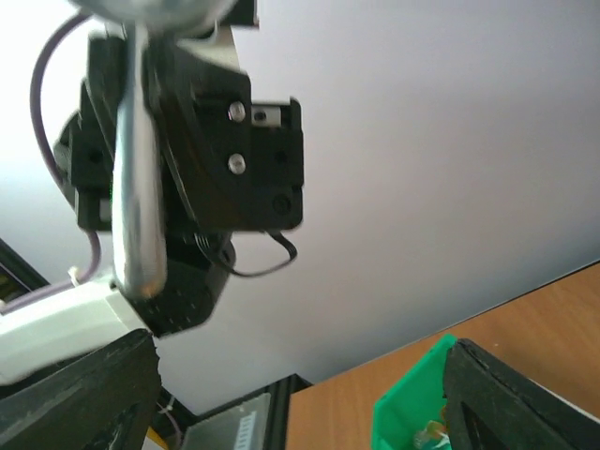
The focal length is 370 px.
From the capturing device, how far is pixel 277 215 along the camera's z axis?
158 mm

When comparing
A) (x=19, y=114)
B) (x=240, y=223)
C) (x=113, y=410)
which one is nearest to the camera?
(x=113, y=410)

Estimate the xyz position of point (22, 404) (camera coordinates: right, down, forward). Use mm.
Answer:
(-47, 30, 61)

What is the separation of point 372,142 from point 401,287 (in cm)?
26.8

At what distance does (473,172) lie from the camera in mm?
564

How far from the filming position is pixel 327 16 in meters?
0.493

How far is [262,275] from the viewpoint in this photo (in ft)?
2.169

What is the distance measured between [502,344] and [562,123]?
33.0cm

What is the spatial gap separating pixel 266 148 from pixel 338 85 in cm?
40.7

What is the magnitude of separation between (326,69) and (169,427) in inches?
32.85

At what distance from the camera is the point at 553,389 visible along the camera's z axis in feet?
1.451

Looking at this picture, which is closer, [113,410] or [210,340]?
[113,410]

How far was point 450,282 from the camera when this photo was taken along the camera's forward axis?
2.121 feet

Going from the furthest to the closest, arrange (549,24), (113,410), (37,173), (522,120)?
(37,173)
(522,120)
(549,24)
(113,410)

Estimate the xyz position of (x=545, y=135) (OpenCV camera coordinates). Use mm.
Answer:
(358, -130, 532)

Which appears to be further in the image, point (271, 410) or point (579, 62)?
point (271, 410)

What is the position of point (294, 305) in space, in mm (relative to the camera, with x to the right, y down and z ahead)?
(-11, 153, 696)

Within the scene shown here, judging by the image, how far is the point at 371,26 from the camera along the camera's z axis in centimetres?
49.5

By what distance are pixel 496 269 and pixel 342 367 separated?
35.2cm

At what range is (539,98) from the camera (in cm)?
51.3

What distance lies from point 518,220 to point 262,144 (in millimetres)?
563

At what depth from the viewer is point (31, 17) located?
532 millimetres
